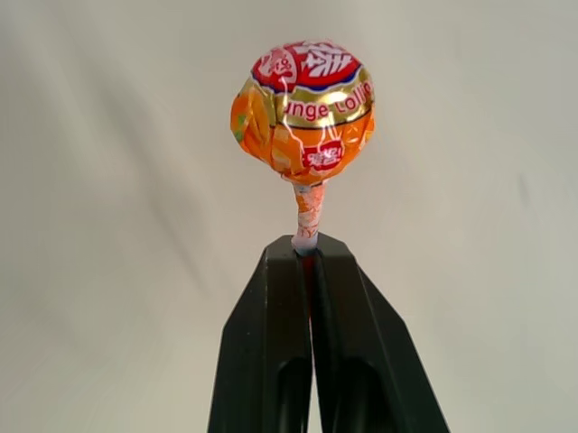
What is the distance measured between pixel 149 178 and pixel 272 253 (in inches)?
3.96

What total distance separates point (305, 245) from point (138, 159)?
0.360ft

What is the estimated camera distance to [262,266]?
3.10 inches

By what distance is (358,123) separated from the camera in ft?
0.245

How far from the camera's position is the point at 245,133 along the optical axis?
7.8cm

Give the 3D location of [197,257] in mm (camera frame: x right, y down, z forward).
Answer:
(-38, 18, 154)

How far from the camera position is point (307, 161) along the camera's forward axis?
7.3 cm

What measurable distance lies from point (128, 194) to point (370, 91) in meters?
0.121

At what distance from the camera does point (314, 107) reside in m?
0.072

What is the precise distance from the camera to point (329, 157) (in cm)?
7.4

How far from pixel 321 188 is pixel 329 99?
0.064ft

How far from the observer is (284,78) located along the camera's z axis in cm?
7.3

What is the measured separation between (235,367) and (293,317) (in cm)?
1.3

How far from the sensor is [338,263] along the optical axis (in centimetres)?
7.9

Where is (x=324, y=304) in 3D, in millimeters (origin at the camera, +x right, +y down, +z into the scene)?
(8, 17, 70)

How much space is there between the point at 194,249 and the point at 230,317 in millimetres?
91

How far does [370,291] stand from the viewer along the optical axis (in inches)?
2.83

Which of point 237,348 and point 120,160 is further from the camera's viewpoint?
point 120,160

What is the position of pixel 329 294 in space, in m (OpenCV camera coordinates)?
(0.009, 0.015, 0.070)
